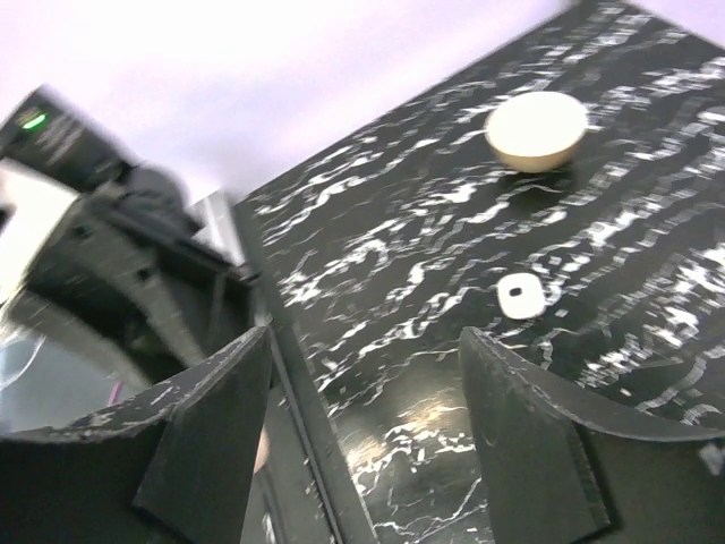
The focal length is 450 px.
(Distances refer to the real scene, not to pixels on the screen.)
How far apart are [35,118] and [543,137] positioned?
533mm

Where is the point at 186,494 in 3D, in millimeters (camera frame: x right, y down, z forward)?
(-33, 40, 81)

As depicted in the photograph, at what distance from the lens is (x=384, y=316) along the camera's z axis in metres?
0.57

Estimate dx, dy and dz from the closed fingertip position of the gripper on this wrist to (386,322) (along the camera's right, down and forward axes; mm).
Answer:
(27, 38, 412)

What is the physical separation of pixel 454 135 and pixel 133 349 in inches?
23.11

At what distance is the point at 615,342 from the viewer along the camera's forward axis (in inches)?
18.17

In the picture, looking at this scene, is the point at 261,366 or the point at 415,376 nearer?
the point at 261,366

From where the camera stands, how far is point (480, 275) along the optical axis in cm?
55.1

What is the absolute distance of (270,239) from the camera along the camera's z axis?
0.70 metres

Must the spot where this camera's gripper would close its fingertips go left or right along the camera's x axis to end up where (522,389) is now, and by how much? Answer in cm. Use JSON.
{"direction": "right", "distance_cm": 3.3}

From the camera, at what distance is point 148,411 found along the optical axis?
79 mm

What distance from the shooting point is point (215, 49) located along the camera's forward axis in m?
0.63

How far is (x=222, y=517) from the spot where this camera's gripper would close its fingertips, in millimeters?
68

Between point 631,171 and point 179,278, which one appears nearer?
point 179,278

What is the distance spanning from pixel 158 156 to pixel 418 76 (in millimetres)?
463

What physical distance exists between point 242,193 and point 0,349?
20.04 inches

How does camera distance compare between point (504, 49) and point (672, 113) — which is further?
point (504, 49)

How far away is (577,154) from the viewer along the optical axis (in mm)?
596

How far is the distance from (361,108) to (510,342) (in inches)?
19.64

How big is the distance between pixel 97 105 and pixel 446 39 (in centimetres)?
56.0

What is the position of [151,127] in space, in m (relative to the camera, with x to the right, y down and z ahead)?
(-0.332, -0.230, 0.677)

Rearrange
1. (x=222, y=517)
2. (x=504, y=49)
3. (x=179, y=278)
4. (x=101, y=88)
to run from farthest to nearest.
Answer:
(x=504, y=49) > (x=101, y=88) > (x=179, y=278) > (x=222, y=517)

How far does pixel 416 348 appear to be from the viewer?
53.1 centimetres

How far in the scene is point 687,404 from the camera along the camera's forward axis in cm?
41.4

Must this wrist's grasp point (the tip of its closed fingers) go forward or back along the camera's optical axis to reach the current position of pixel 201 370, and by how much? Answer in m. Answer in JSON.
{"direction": "back", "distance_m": 0.044}

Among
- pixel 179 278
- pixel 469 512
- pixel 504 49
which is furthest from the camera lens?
pixel 504 49

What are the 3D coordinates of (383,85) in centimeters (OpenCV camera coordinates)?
(2.9, -33.5, 77.4)
